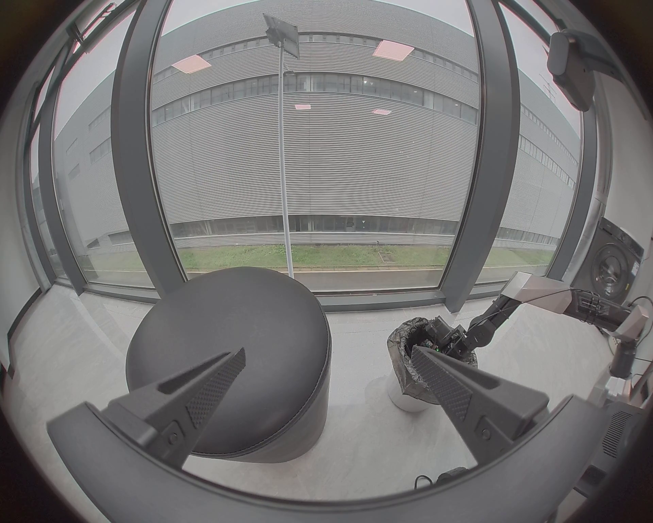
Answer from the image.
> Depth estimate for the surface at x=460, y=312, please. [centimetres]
80.9
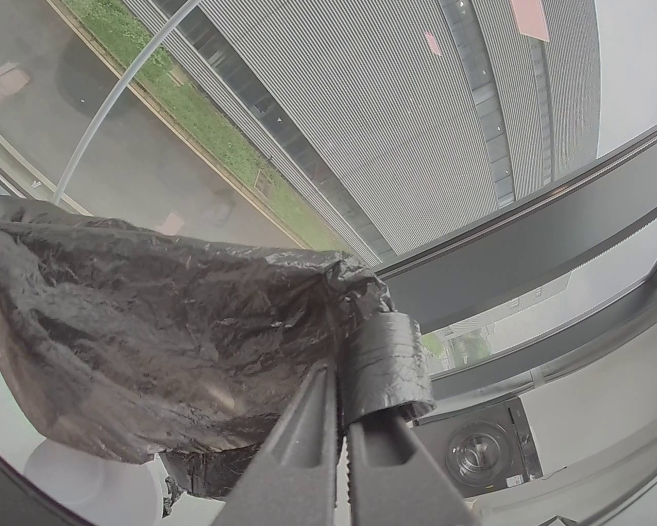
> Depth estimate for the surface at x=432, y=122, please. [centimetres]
76.1
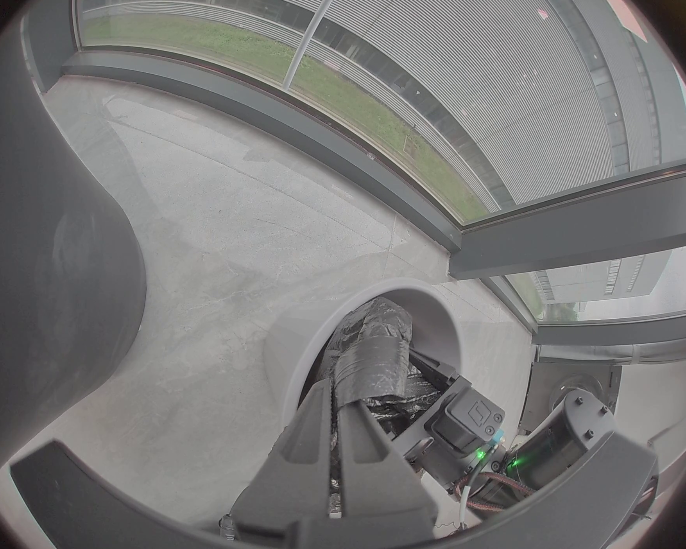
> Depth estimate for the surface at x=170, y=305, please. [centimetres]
25.7
